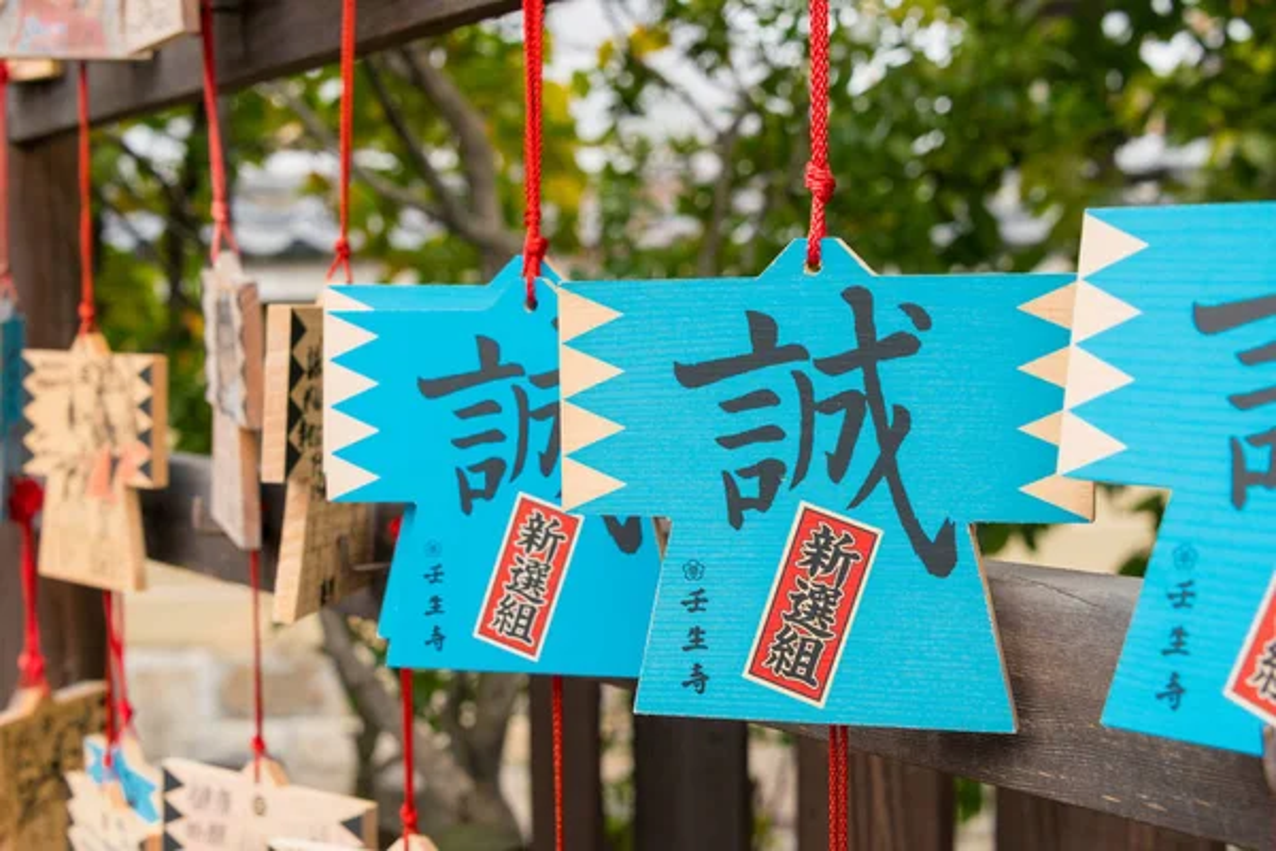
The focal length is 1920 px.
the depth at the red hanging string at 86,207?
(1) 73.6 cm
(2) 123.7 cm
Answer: (1) 73.6 cm
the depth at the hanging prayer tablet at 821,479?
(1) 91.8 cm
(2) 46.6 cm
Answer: (2) 46.6 cm
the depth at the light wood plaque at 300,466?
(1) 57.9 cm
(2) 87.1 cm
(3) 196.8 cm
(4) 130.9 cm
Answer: (1) 57.9 cm
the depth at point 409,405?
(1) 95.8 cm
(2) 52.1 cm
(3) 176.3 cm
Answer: (2) 52.1 cm
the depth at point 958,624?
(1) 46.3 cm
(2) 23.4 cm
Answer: (1) 46.3 cm
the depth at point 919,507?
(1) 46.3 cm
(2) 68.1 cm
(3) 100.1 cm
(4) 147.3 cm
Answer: (1) 46.3 cm
